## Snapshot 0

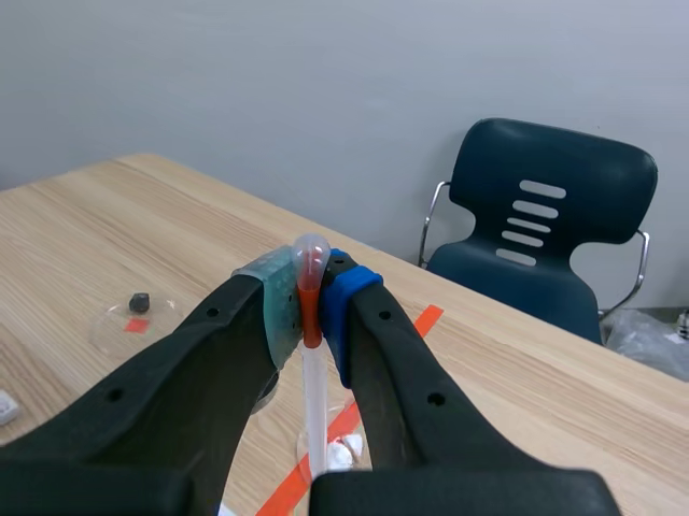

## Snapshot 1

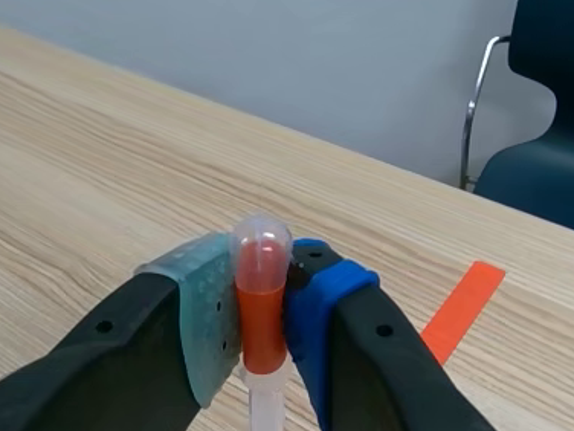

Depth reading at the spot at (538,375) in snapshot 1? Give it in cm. 29
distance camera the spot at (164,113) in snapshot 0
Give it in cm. 102
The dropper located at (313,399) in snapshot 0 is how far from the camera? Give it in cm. 13
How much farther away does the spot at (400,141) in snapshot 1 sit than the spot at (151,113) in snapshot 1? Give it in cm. 57
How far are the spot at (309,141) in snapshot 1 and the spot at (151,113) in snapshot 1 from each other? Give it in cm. 14
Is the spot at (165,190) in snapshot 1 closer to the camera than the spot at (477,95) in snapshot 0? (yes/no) Yes.
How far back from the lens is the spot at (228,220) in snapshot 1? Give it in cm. 40
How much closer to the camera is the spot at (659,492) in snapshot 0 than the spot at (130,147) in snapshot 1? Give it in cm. 12
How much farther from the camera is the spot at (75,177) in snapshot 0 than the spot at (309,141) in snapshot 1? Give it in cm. 25
